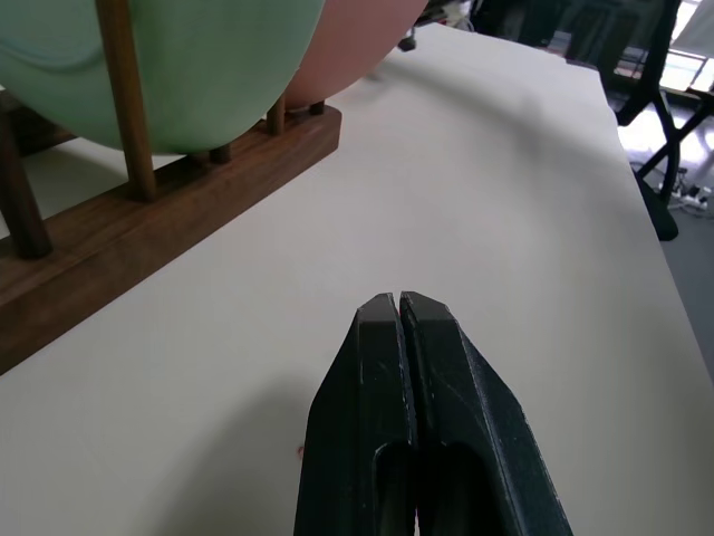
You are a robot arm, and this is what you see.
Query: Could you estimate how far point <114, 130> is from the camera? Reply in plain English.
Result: The camera sees point <114, 130> at a depth of 6.0 in.
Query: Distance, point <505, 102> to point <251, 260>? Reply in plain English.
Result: Point <505, 102> and point <251, 260> are 11.9 in apart.
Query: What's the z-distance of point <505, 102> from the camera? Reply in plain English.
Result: Seen from the camera, point <505, 102> lies at a depth of 15.0 in.
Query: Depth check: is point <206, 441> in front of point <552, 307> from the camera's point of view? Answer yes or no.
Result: yes
